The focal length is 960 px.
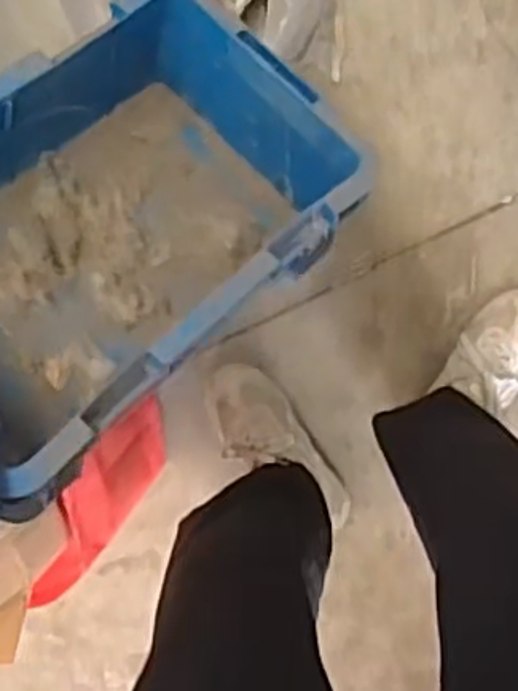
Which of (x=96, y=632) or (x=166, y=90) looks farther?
(x=96, y=632)

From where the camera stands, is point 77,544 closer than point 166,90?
No

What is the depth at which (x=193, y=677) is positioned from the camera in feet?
2.132

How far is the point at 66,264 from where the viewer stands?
709 mm

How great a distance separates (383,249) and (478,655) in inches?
24.08

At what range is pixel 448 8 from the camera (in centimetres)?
112.1

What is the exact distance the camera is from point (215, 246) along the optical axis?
72.9cm

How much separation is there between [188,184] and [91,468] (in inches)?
15.84

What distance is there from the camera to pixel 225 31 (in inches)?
26.92

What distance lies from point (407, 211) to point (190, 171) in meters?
0.477

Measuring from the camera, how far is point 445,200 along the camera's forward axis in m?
1.174

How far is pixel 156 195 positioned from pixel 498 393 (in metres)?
0.575

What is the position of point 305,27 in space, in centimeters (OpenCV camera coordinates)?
(5.4, -37.8, 110.8)

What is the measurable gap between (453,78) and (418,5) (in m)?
0.099

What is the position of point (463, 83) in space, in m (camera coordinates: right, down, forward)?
(0.253, -0.324, 1.148)

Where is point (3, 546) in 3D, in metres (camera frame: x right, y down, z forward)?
(-0.238, 0.186, 0.947)

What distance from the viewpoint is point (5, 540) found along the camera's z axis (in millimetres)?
951

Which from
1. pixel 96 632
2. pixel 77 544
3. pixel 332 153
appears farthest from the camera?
pixel 96 632

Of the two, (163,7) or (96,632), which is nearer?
(163,7)

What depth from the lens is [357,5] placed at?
1.130m

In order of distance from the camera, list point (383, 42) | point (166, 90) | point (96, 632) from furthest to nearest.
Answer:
1. point (96, 632)
2. point (383, 42)
3. point (166, 90)

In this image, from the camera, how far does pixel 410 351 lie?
4.043 ft

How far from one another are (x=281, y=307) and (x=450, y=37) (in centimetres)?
40.4
